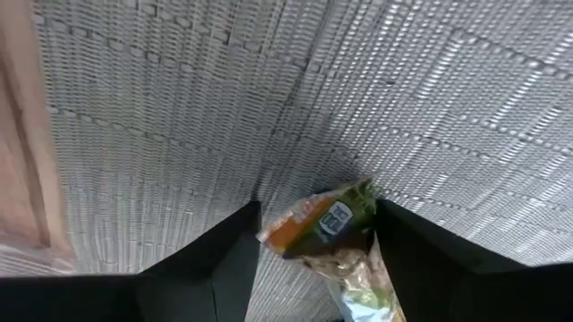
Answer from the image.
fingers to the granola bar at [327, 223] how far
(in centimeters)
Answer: 1.6
